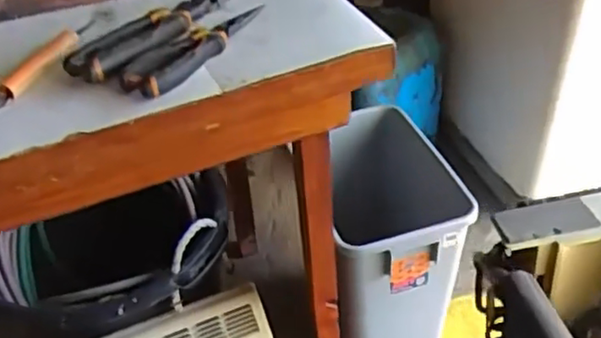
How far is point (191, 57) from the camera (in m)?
0.675
